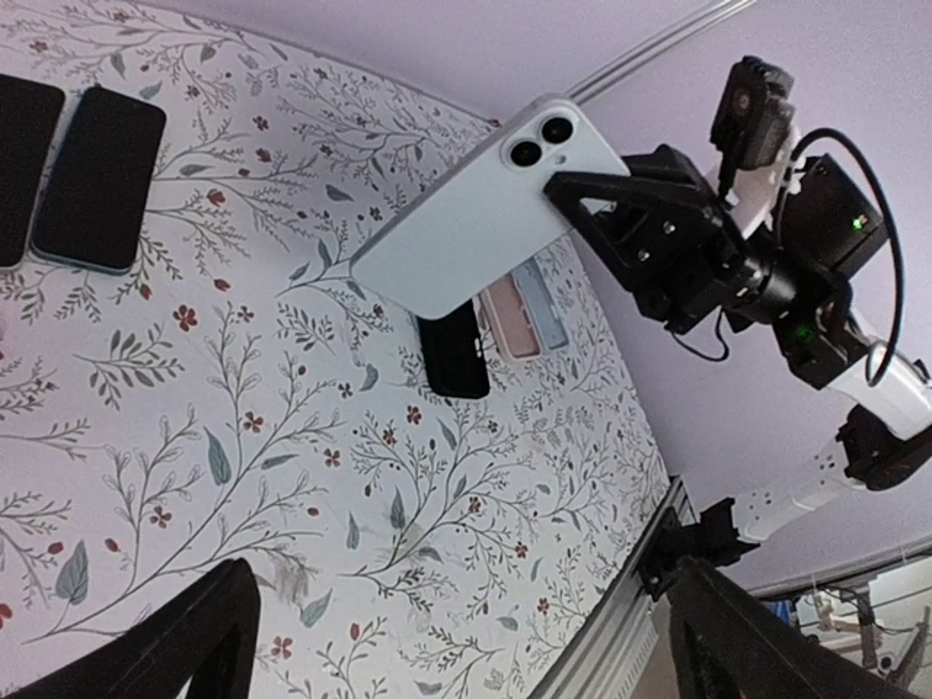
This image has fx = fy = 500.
### Robot, how far forward along the approach axis is the dark phone case at (455, 360) from your fingertips?
Options: 51.4 centimeters | 76.2 centimeters | 34.7 centimeters
34.7 centimeters

### how far left or right do the fingers have to go to be in line with the dark phone case at (455, 360)
0.8 centimeters to the left

